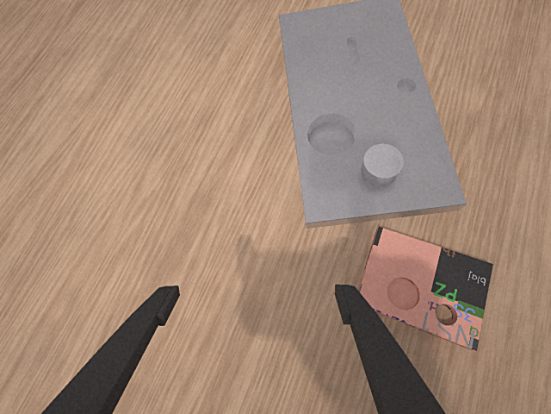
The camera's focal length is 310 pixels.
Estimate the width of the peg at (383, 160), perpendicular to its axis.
27 mm
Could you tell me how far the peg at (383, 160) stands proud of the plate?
15 mm
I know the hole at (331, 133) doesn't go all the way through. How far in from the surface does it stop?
11 mm
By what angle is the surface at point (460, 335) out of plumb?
90 degrees
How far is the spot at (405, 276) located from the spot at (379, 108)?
134 mm
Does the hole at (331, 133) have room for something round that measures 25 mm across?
yes
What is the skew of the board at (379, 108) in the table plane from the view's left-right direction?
85 degrees
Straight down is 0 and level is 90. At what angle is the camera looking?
21 degrees
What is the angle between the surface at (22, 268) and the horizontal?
0 degrees
